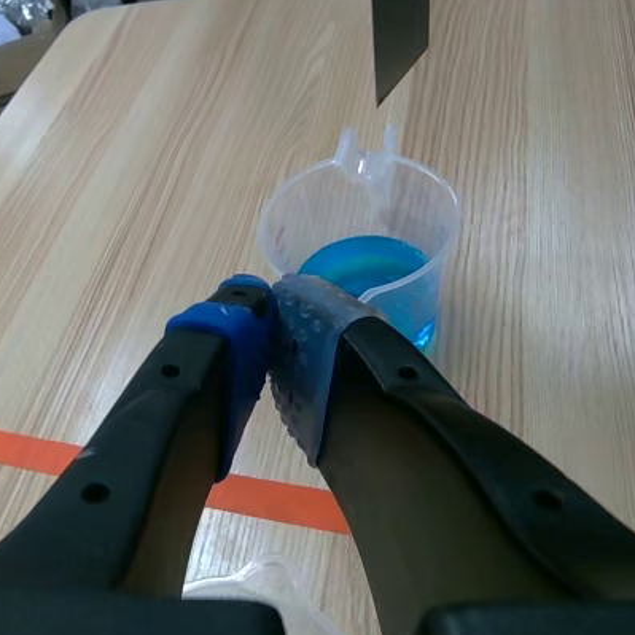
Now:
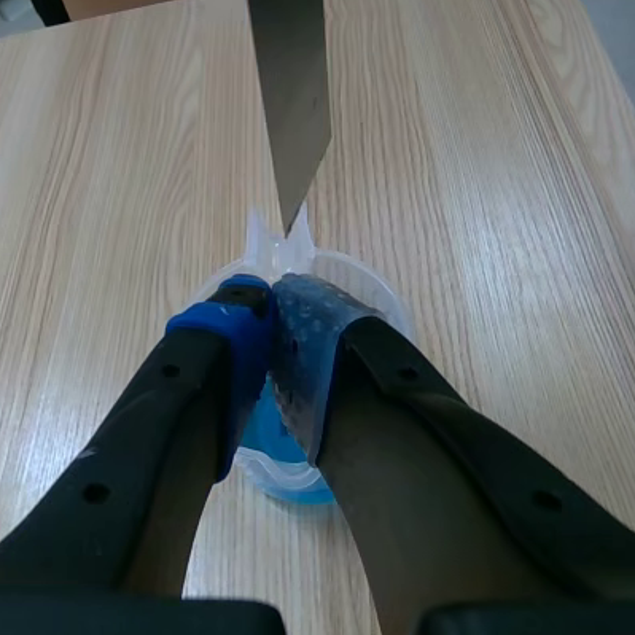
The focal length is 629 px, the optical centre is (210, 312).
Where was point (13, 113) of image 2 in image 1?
[164, 60]
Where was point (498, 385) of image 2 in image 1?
[541, 309]
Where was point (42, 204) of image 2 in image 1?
[176, 132]
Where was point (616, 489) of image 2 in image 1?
[628, 400]
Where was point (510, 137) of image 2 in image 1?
[604, 114]
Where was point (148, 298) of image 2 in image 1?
[252, 211]
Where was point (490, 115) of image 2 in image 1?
[591, 94]
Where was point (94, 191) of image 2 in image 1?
[221, 126]
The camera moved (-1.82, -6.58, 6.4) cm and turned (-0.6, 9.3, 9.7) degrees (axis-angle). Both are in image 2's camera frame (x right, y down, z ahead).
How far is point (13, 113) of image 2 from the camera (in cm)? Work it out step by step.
Same point in image 1: (164, 60)
Lens distortion: small
With the camera's turn undone = (164, 60) rotated by (0.6, -9.3, -9.7) degrees = (15, 65)
Shift in y = 65 - 113 = -48 px
Pixels from centre = 65 - 312 = -247 px
Depth = (focal length · move down - pixels from centre · move ahead) / shift = (629 · (-6.58) - (-247) · 6.4) / (-48) = (-4138.82 - (-1580.8)) / (-48) = -2558.02 / (-48) = 53.3 cm
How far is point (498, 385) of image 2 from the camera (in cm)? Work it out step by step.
Same point in image 1: (541, 309)
Lens distortion: small
With the camera's turn undone = (541, 309) rotated by (0.6, -9.3, -9.7) degrees = (415, 259)
Shift in y = 259 - 385 = -126 px
Pixels from centre = 259 - 312 = -53 px
Depth = (focal length · move down - pixels from centre · move ahead) / shift = (629 · (-6.58) - (-53) · 6.4) / (-126) = (-4138.82 - (-339.2)) / (-126) = -3799.62 / (-126) = 30.2 cm
